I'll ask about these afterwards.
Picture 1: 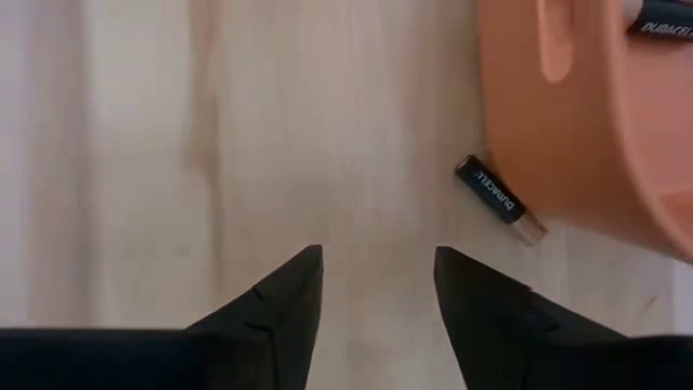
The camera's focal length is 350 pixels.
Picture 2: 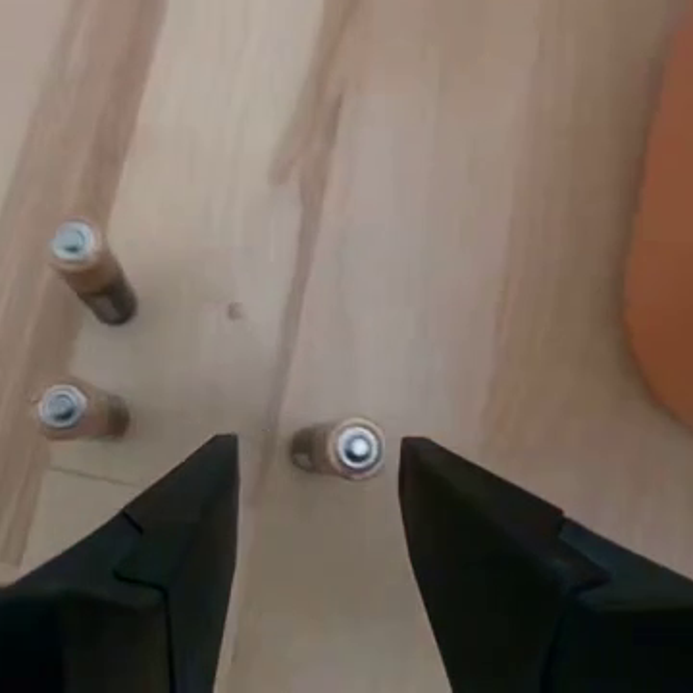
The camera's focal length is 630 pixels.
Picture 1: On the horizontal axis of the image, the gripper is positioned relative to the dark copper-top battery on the left.
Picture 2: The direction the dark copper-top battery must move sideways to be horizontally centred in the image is right.
